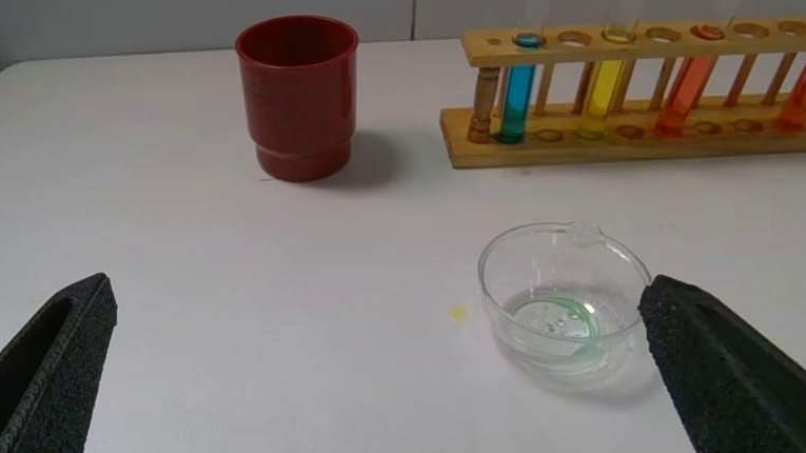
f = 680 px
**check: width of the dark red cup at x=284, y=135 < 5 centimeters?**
No.

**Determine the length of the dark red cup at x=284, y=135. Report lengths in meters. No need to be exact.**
0.11 meters.

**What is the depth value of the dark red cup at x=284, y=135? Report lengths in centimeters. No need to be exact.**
46 centimeters.

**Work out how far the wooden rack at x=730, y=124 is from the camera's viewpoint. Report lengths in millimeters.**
493 millimeters.

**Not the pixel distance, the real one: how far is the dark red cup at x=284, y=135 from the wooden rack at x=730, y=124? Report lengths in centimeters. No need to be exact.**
33 centimeters.

